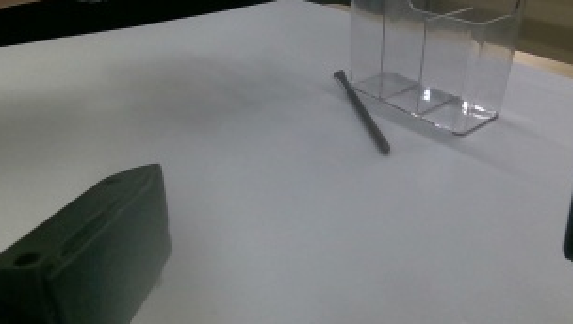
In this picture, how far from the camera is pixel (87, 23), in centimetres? 83.9 cm
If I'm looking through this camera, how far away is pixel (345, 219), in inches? 9.2 in
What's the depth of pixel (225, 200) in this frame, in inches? 10.1 in
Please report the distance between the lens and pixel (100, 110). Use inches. 14.8 in
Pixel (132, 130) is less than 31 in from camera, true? yes
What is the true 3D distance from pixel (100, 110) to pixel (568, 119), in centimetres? 39.6 cm
